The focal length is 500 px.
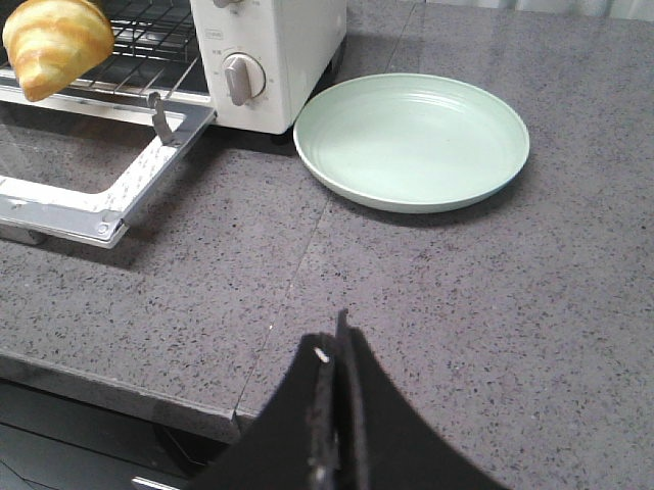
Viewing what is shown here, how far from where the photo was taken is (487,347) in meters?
0.306

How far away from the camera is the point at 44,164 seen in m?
0.447

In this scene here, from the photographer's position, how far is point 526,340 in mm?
309

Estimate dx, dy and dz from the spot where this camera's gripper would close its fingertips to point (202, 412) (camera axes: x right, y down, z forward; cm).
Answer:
(-7.1, 6.9, 16.7)

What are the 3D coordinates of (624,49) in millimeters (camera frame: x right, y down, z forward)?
(349, -213, 589)

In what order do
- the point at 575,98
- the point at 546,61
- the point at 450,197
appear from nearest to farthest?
1. the point at 450,197
2. the point at 575,98
3. the point at 546,61

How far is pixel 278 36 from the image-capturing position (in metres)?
0.370

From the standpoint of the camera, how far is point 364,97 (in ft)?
1.605

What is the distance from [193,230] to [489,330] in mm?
223

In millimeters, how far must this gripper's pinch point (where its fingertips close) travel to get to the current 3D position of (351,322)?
207

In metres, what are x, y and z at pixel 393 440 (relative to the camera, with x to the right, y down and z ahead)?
(0.010, 0.029, 0.072)

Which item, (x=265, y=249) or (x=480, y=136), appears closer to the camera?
(x=265, y=249)

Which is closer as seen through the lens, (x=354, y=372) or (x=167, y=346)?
(x=354, y=372)

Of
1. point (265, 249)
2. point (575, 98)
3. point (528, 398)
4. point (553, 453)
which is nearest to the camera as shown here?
point (553, 453)

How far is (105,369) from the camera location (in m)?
0.301

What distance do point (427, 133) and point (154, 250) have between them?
0.262 metres

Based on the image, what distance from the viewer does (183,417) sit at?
0.292 m

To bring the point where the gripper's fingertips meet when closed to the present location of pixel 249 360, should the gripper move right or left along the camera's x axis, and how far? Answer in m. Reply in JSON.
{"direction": "left", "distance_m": 0.047}

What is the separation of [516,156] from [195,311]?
0.275 metres

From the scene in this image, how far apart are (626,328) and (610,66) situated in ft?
1.205

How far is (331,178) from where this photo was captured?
415 millimetres

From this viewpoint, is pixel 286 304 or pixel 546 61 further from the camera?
pixel 546 61

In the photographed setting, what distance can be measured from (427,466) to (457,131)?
0.432 m

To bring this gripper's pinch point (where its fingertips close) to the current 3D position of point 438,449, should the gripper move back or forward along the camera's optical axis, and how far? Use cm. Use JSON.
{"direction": "back", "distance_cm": 4.7}

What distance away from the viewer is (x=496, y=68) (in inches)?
22.05

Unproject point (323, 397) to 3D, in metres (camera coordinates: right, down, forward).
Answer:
(0.000, 0.028, 0.085)

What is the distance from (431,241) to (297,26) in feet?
0.652
